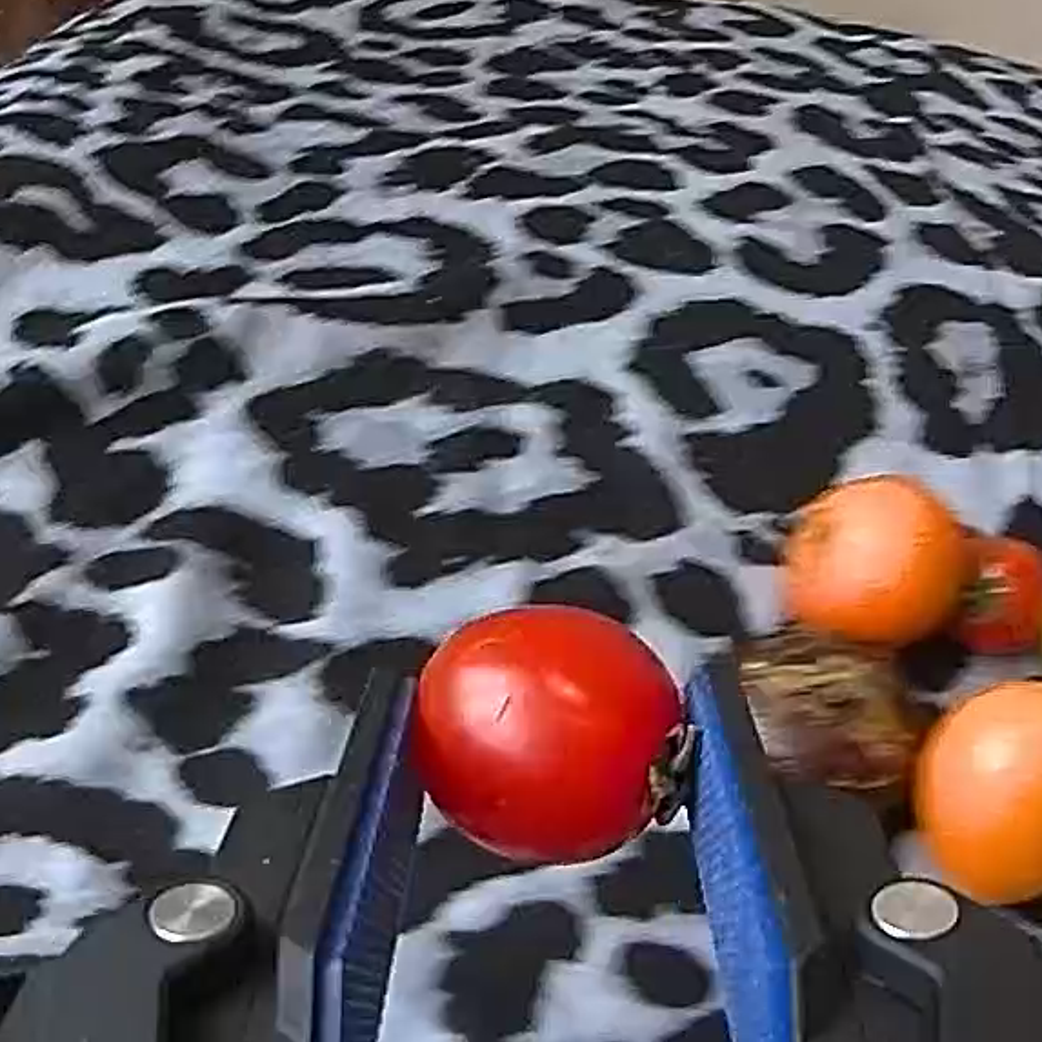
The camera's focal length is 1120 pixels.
(1) Which of the red tomato near (548, 719) or the small orange near (1013, 768) could a straight wire from the camera reach only using the longer length?
Solution: The small orange
(2) If this photo were flipped horizontally, left to right, would the small orange near (1013, 768) be on the right or left side of the red tomato near (548, 719)?
Solution: Left
(3) A point one quarter of the way from the red tomato near (548, 719) toward the small orange near (1013, 768) lies on which side of the red tomato near (548, 719), left or right?
Solution: Right
